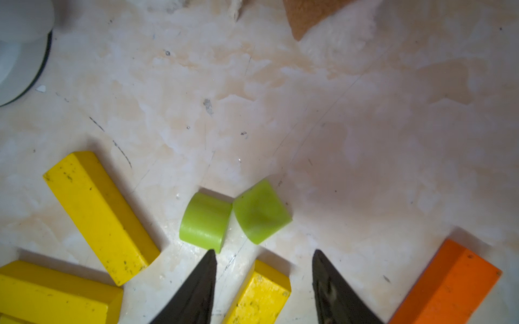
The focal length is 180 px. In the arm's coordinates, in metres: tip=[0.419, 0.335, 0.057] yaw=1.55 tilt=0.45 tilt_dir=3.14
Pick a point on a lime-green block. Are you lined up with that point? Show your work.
Lime-green block: at (262, 214)
Going straight down, the gripper lands at: (260, 238)
Gap right in the image ≈ 0.001 m
Gap up in the image ≈ 0.016 m
Image right, in the arm's axes = (cos(yaw), sin(yaw)) = (cos(1.55), sin(1.55)) = (0.021, 1.000)
Image up, in the arm's axes = (-sin(yaw), cos(yaw)) = (-1.000, 0.021)
Move = gap right × image right + gap up × image up = 0.001 × (0.021, 1.000) + 0.016 × (-1.000, 0.021) = (-0.016, 0.001) m
Target = tip + move = (0.419, 0.335) + (-0.016, 0.001) = (0.403, 0.336) m
Length of the move = √((-0.016)² + 0.001²) = 0.016 m
Lined up (within 0.02 m)? 0.016 < 0.02, so yes
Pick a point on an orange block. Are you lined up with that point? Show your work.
Orange block: at (453, 286)
Going straight down, the gripper lands at: (260, 238)
Gap right in the image ≈ 0.134 m
Gap up in the image ≈ -0.031 m
Image right, in the arm's axes = (cos(yaw), sin(yaw)) = (cos(1.55), sin(1.55)) = (0.021, 1.000)
Image up, in the arm's axes = (-sin(yaw), cos(yaw)) = (-1.000, 0.021)
Move = gap right × image right + gap up × image up = 0.134 × (0.021, 1.000) + (-0.031) × (-1.000, 0.021) = (0.034, 0.133) m
Target = tip + move = (0.419, 0.335) + (0.034, 0.133) = (0.453, 0.468) m
Length of the move = √(0.034² + 0.133²) = 0.137 m
Lined up (within 0.02 m)? 0.137 ≥ 0.02, so no
